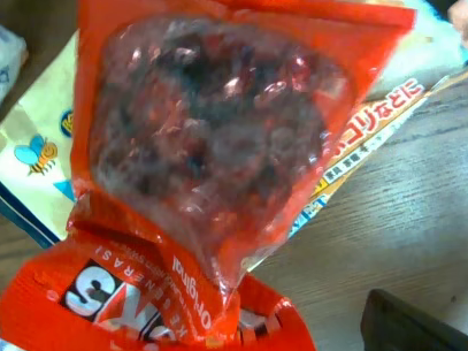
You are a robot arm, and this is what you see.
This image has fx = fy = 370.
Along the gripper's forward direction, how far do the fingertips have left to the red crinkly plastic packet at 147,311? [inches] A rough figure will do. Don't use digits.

One inch.

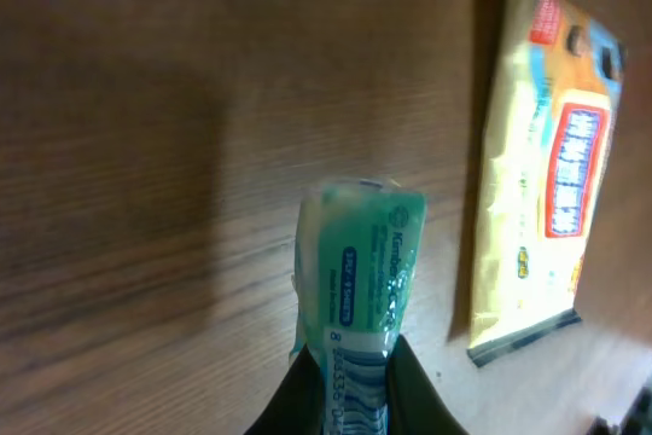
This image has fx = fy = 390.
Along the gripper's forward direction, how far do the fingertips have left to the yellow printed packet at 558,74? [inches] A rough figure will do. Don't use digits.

Seven inches.

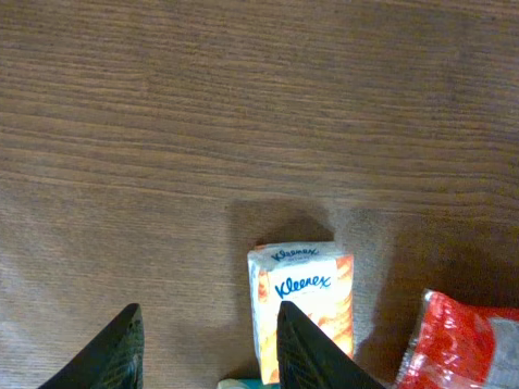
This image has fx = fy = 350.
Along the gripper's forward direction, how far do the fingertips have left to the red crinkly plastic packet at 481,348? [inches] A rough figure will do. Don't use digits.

Two inches.

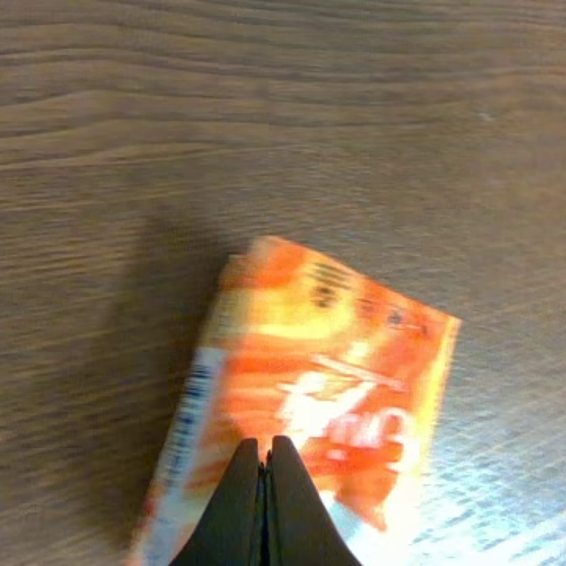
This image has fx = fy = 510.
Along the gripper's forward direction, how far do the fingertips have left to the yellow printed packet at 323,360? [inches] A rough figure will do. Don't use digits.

One inch.

